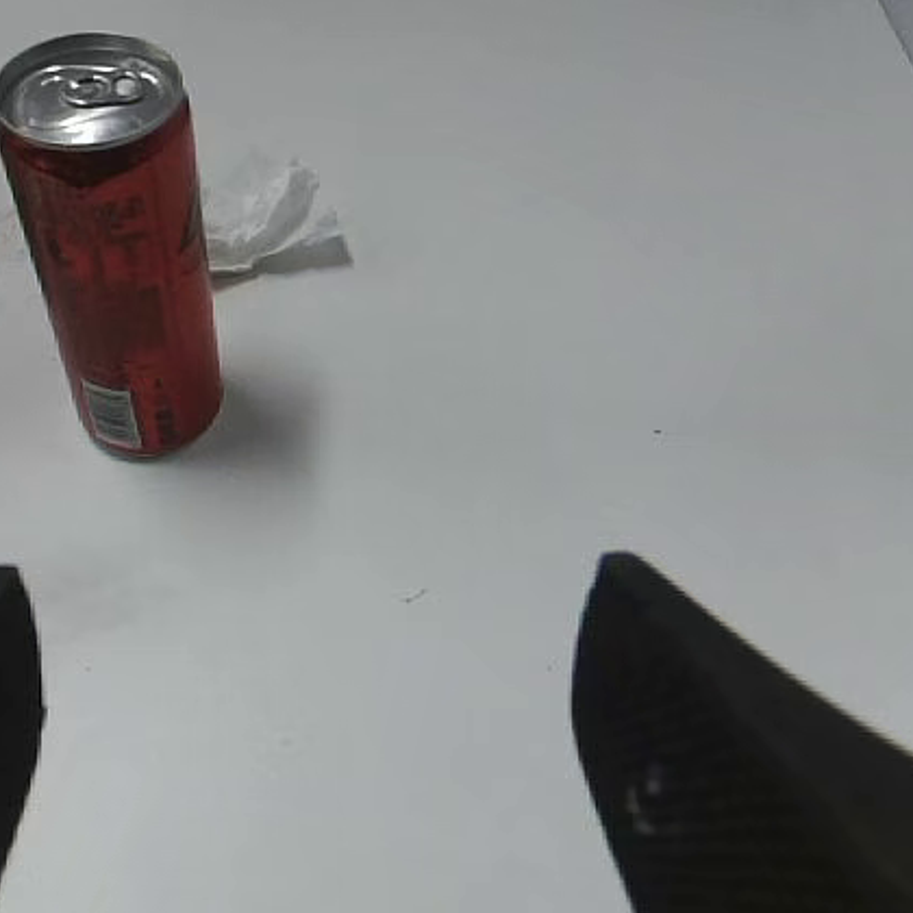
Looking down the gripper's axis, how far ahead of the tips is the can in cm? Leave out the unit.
21.0
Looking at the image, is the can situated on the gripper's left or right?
left
